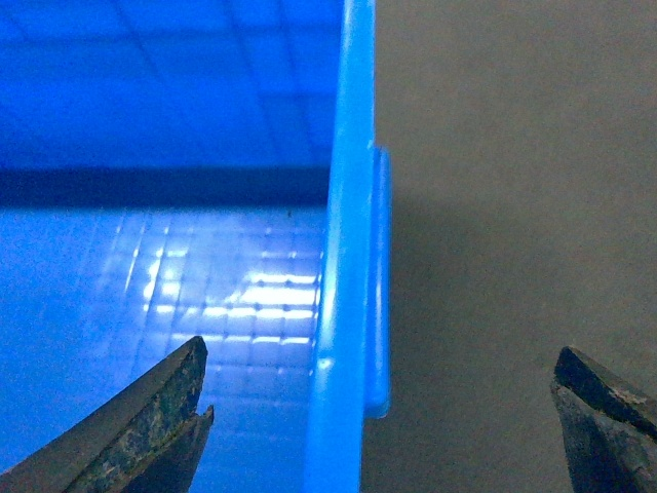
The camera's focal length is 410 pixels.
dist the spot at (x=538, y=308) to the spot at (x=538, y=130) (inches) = 7.1
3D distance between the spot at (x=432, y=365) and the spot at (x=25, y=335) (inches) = 11.8
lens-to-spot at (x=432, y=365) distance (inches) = 11.0
